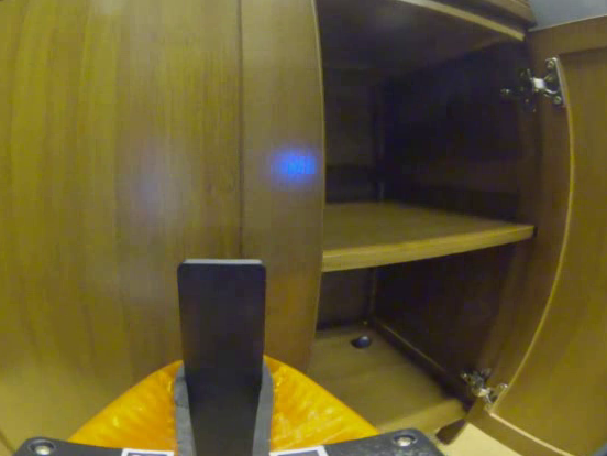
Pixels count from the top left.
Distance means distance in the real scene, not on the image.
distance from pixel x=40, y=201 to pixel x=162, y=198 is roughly 5.4 cm
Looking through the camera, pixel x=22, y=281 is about 11.9 cm away.
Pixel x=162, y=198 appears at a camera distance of 12.5 cm.
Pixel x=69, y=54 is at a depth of 10.3 cm.
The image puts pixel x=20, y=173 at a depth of 10.9 cm.
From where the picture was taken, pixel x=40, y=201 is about 11.4 cm away.
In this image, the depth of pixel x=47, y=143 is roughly 10.9 cm.
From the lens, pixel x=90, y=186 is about 11.7 cm away.
